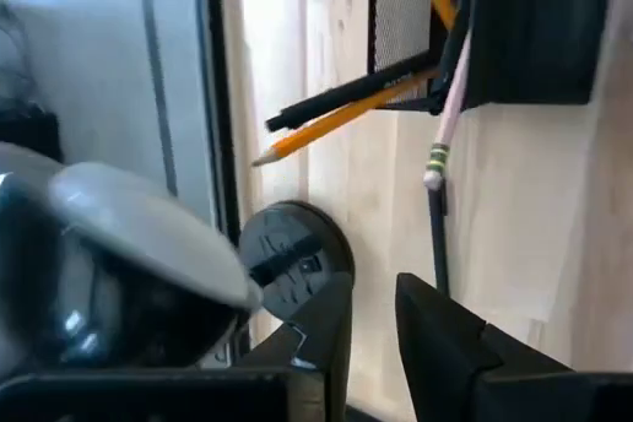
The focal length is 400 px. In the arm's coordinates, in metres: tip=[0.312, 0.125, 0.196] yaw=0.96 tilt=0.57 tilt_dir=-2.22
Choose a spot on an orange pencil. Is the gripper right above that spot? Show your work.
Orange pencil: at (306, 135)
Where the gripper would land: (524, 169)
Error right in the picture ≈ -0.075 m
Error up in the picture ≈ 0.033 m
Picture right, in the arm's axes = (cos(yaw), sin(yaw)) = (cos(0.96), sin(0.96)) = (0.574, 0.819)
Picture up, in the arm's axes = (-sin(yaw), cos(yaw)) = (-0.819, 0.574)
Move = error right × picture right + error up × picture up = -0.075 × (0.574, 0.819) + 0.033 × (-0.819, 0.574) = (-0.070, -0.042) m
Goal = tip + move = (0.312, 0.125) + (-0.070, -0.042) = (0.242, 0.083) m
Length of the move = √((-0.070)² + (-0.042)²) = 0.082 m
Lined up (within 0.02 m)? 0.082 ≥ 0.02, so no
